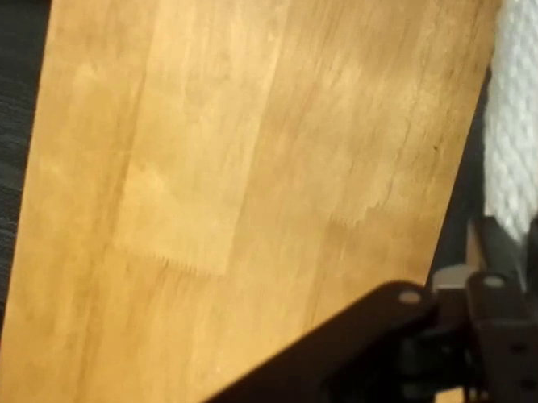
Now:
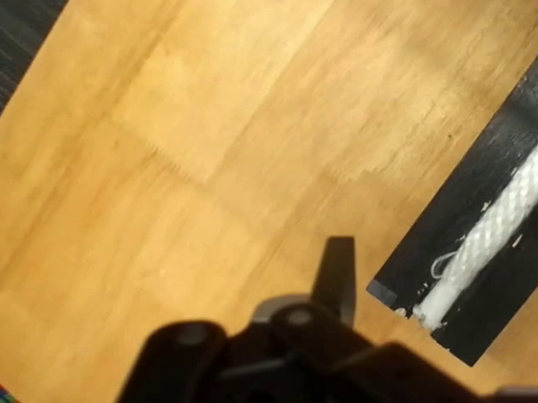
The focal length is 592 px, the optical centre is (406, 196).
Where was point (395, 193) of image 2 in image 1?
[405, 219]
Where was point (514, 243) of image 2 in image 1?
[535, 234]
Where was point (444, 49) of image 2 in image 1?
[398, 69]
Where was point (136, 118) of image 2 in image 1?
[137, 238]
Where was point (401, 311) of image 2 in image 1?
hidden
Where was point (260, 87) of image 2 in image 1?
[241, 167]
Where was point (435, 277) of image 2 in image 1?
hidden
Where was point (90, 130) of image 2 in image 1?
[99, 265]
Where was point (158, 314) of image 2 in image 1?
out of view
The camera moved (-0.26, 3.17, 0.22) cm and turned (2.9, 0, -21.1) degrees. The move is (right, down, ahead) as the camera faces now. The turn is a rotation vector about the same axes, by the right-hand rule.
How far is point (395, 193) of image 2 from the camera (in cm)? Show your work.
Match in image 1: (405, 219)
Lens distortion: small
Without the rotation = (405, 219) rotated by (-2.9, 0, 21.1) degrees = (391, 247)
Disparity in y = 247 − 193 = 54 px
Pixels from centre = 247 − 196 = 51 px
Depth = (focal length × move down − pixels from centre × move ahead) / disparity = (592 × 3.17 − 51 × 0.22) / 54 = (1876.64 − 11.22) / 54 = 1865.42 / 54 = 34.5 cm
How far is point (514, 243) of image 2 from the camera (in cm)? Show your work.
Match in image 1: (535, 234)
Lens distortion: small
Without the rotation = (535, 234) rotated by (-2.9, 0, 21.1) degrees = (508, 308)
Disparity in y = 308 − 243 = 65 px
Pixels from centre = 308 − 196 = 112 px
Depth = (focal length × move down − pixels from centre × move ahead) / disparity = (592 × 3.17 − 112 × 0.22) / 65 = (1876.64 − 24.64) / 65 = 1852 / 65 = 28.5 cm
